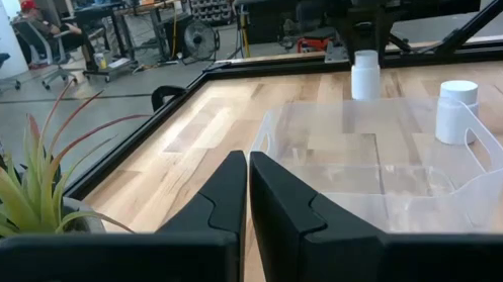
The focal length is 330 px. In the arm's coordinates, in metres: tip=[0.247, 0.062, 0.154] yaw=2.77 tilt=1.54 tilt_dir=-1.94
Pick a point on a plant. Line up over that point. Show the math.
Plant: at (28, 211)
Where the gripper would land: below the picture
Error right in the picture ~ -0.100 m
Error up in the picture ~ 0.021 m
Picture right, in the arm's axes = (cos(yaw), sin(yaw)) = (cos(2.77), sin(2.77)) = (-0.932, 0.363)
Picture up, in the arm's axes = (-sin(yaw), cos(yaw)) = (-0.363, -0.932)
Move = error right * picture right + error up * picture up = -0.100 * (-0.932, 0.363) + 0.021 * (-0.363, -0.932) = (0.086, -0.056) m
Goal = tip + move = (0.247, 0.062) + (0.086, -0.056) = (0.333, 0.006) m
Distance to move = sqrt(0.086**2 + (-0.056)**2) = 0.103 m
Already lined up (within 0.02 m)? 0.103 >= 0.02, so no
